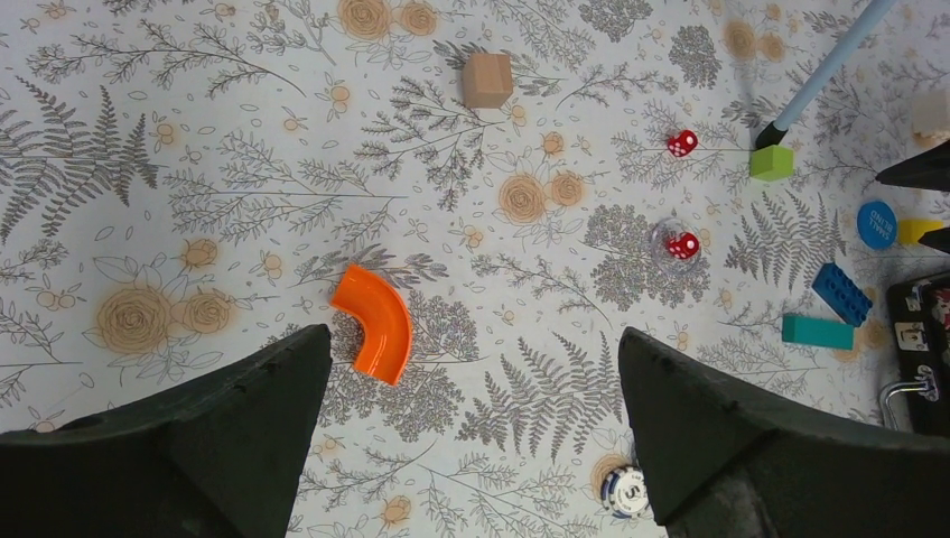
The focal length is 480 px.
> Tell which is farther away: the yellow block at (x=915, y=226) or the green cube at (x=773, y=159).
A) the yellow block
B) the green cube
A)
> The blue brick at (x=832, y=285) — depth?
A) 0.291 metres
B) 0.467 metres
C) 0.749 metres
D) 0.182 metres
B)
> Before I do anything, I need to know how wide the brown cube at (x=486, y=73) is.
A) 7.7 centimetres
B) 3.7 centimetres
B)
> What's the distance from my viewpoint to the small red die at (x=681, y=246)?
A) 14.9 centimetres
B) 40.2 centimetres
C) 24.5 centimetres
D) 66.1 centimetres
B)
